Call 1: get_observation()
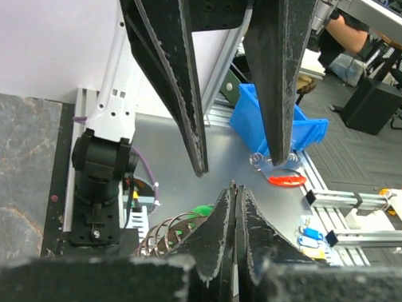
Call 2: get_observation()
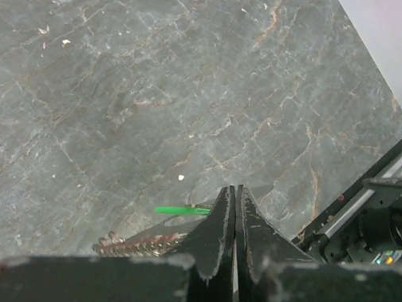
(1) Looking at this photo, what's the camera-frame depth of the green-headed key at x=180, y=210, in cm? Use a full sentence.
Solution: In camera coordinates, the green-headed key at x=180, y=210 has a depth of 41.0 centimeters.
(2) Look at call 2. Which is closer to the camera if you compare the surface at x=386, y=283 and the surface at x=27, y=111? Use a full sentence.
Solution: Of the surface at x=386, y=283 and the surface at x=27, y=111, nearest the camera position is the surface at x=386, y=283.
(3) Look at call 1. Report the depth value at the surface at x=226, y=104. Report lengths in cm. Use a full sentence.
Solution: Seen from the camera, the surface at x=226, y=104 lies at a depth of 97.6 centimeters.
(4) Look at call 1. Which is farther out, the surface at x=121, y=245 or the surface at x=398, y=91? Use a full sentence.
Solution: Between the surface at x=121, y=245 and the surface at x=398, y=91, the more distant from the lens is the surface at x=398, y=91.
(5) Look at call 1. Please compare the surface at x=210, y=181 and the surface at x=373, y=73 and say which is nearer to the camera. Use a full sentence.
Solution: Between the surface at x=373, y=73 and the surface at x=210, y=181, the nearer to the camera turns out to be the surface at x=210, y=181.
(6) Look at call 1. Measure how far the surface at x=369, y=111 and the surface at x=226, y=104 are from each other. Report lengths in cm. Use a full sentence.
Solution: The actual distance between the surface at x=369, y=111 and the surface at x=226, y=104 is close to 250.7 centimeters.
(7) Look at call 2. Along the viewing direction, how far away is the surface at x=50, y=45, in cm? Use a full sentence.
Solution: From where the picture was taken, the surface at x=50, y=45 is about 40.4 centimeters away.
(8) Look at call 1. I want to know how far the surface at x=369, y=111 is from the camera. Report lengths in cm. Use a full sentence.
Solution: The z-distance from the camera to the surface at x=369, y=111 is 299.5 centimeters.
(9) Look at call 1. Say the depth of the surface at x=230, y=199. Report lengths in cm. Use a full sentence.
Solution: The depth of the surface at x=230, y=199 is 12.7 centimeters.
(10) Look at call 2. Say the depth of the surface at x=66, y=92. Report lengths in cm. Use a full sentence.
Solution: The image puts the surface at x=66, y=92 at a depth of 39.7 centimeters.
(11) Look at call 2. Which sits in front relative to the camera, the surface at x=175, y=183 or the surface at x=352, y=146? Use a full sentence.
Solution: Comparing how far the surface at x=175, y=183 and the surface at x=352, y=146 are from the camera, the nearer is the surface at x=175, y=183.
